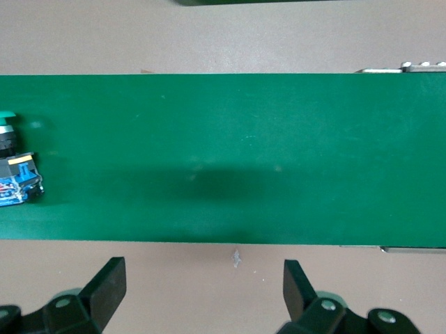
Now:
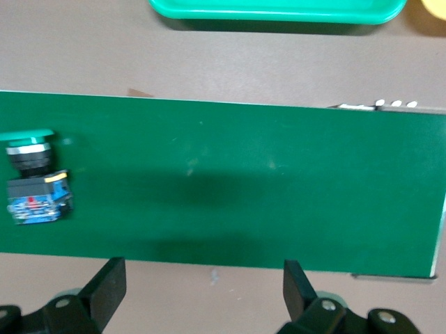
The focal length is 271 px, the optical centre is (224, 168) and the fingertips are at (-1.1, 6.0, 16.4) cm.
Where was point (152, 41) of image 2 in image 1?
[162, 19]
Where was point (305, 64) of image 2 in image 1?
[323, 33]
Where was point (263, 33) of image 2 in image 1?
[277, 3]
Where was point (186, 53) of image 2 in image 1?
[197, 30]
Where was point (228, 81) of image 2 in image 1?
[243, 56]
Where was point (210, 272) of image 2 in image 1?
[233, 254]
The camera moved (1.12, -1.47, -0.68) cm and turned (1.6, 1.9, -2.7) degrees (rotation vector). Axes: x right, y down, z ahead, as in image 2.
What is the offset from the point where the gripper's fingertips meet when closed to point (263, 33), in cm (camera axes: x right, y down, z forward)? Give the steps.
Same point in image 1: (277, 3)
Lens distortion: small, but the point shifts too little to triangulate reliably
Depth by eye ≈ 28.5 cm
Right of the camera = (x - centre x) × depth / focal length = (263 - 224) × 28.5 / 271 = 4.1 cm
Down from the camera = (y - centre y) × depth / focal length = (33 - 168) × 28.5 / 271 = -14.2 cm
Offset = (right, down, depth) - fingertips = (4.1, -14.2, 28.5) - (-1.1, 6.0, 16.4) = (5.2, -20.2, 12.1) cm
Is that point where the fingertips would close? no
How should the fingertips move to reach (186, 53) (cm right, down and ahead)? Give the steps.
Same point in image 1: (197, 30)
Lens distortion: small, but the point shifts too little to triangulate reliably
Depth by eye ≈ 29.0 cm
Right of the camera = (x - centre x) × depth / focal length = (186 - 224) × 29.0 / 271 = -4.1 cm
Down from the camera = (y - centre y) × depth / focal length = (53 - 168) × 29.0 / 271 = -12.3 cm
Offset = (right, down, depth) - fingertips = (-4.1, -12.3, 29.0) - (-1.1, 6.0, 16.4) = (-3.0, -18.3, 12.6) cm
Is that point where the fingertips would close? no
